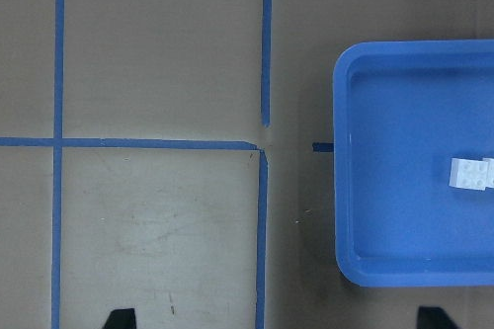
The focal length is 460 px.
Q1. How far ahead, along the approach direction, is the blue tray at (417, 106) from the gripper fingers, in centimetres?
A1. About 37.8 centimetres.

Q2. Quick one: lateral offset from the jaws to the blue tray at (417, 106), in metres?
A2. 0.185 metres to the right.

